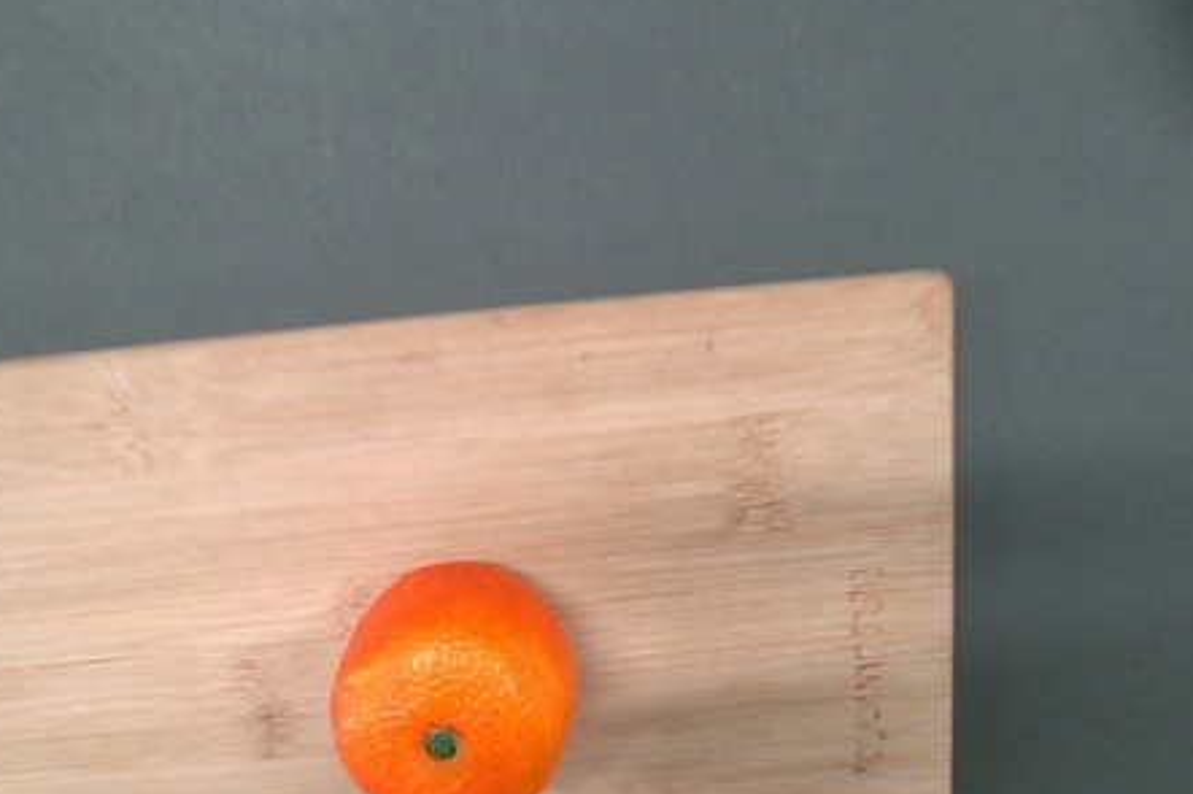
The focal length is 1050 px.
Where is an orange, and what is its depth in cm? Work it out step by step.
Location: (452, 703)
Edges: (333, 695), (576, 695)
Size in the image = 576 - 333 = 243 px
Physical size ≈ 6.5 cm
Depth = focal length × physical size / size in the image = 1050 × 6.5 / 243 = 28.1 cm
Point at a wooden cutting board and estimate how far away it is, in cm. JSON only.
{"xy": [117, 554], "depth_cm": 31.4}
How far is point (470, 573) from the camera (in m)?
0.296
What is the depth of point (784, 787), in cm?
33.3
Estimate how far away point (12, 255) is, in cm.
30.4
